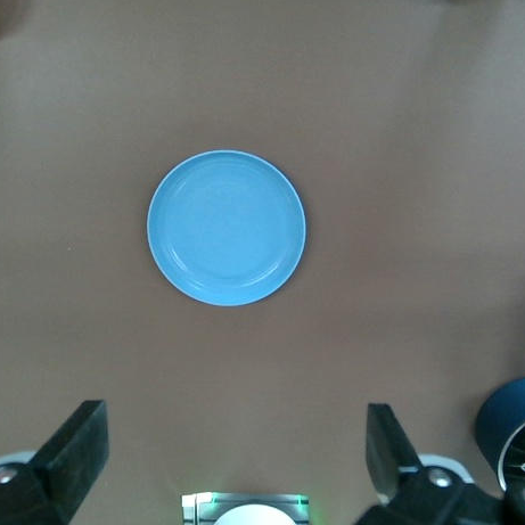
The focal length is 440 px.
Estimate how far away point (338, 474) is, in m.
0.67
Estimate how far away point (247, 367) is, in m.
0.63
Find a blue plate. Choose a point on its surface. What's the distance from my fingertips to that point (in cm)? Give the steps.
Where the fingertips would meet: at (241, 413), depth ≈ 16.4 cm
Blue plate: at (226, 223), depth ≈ 57.4 cm
Forward = object depth - fingertip depth = 57.4 - 16.4 = 41.0 cm
Right of the fingertips ≈ -4.7 cm
Down from the fingertips ≈ -9.8 cm
Straight-line distance = √(forward² + right² + down²) = √(41.0² + (-4.7)² + (-9.8)²) = 42.4 cm
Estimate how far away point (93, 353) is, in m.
0.62
